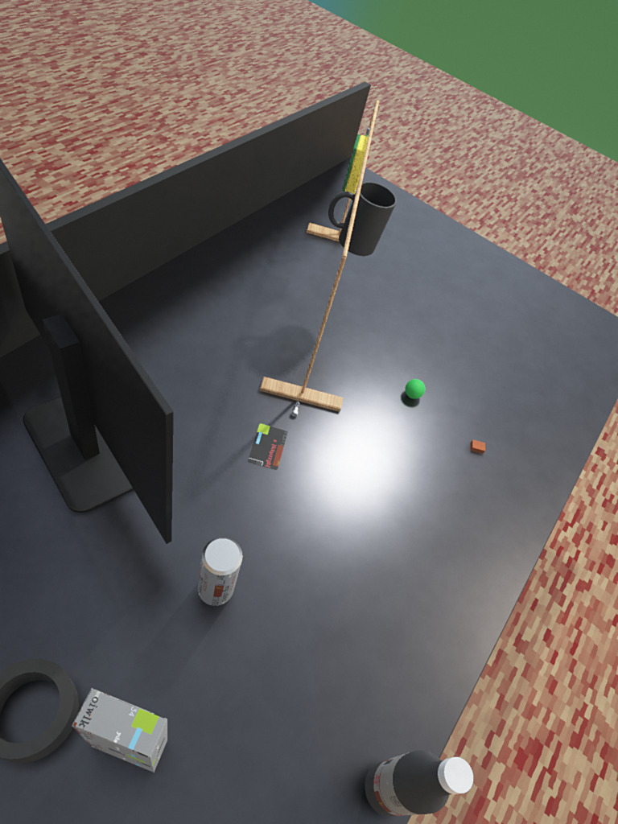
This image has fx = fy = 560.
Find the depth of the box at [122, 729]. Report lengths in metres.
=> Approximately 0.563 metres.
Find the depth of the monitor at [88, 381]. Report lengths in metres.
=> Approximately 0.775 metres.
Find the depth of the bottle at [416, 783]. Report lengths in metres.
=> Approximately 0.603 metres.
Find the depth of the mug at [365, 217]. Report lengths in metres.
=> Approximately 0.997 metres.
